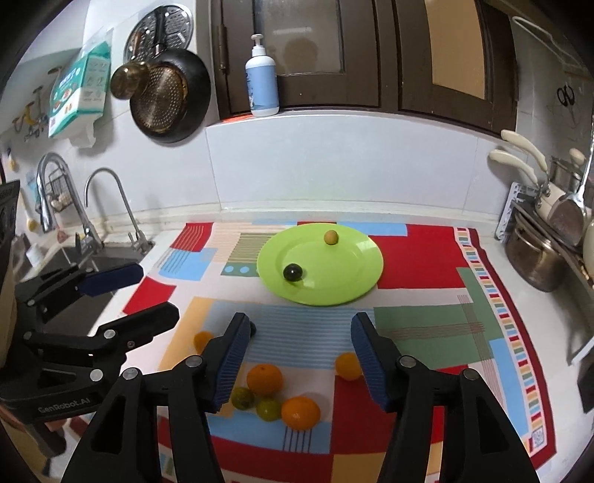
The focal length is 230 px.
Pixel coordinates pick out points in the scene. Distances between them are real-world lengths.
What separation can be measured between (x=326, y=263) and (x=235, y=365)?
32.4 cm

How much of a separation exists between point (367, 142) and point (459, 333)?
0.373 metres

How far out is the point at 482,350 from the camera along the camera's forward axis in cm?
23.3

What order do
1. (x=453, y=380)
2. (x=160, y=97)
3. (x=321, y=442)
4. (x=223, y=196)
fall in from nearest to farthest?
(x=453, y=380) < (x=321, y=442) < (x=160, y=97) < (x=223, y=196)

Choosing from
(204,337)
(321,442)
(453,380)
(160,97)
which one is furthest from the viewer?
(160,97)

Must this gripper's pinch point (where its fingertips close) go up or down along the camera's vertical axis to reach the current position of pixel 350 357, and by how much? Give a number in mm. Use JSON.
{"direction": "down", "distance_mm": 79}

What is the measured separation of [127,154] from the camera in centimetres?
43.9

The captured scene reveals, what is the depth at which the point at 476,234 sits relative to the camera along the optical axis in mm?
426

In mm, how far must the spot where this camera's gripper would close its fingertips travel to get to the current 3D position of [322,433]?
166

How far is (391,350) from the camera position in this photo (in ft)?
0.275

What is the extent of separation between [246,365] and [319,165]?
38.1cm

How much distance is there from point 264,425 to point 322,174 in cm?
44.0

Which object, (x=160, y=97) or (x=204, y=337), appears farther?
(x=160, y=97)

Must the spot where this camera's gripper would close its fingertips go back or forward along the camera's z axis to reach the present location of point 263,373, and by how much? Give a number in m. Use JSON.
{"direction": "forward", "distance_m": 0.091}

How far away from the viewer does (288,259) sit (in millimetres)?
418

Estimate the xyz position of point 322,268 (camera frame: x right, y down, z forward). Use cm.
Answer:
(3.8, 2.3, 39.4)

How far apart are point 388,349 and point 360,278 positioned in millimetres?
278

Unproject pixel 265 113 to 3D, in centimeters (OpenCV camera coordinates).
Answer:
(-7.0, -28.2, 38.9)

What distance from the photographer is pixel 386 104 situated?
1.271 feet

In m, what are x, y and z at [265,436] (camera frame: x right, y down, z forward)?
(-0.038, 0.195, 0.188)

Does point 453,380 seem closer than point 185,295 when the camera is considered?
Yes

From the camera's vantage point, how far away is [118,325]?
0.088 m

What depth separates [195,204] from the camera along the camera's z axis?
52.4 cm

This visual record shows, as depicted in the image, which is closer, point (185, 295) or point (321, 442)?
point (321, 442)

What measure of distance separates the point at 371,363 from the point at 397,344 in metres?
0.223

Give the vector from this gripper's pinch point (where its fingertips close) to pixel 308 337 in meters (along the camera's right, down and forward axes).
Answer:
(0.009, 0.073, 0.164)

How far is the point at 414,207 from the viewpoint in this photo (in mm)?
459
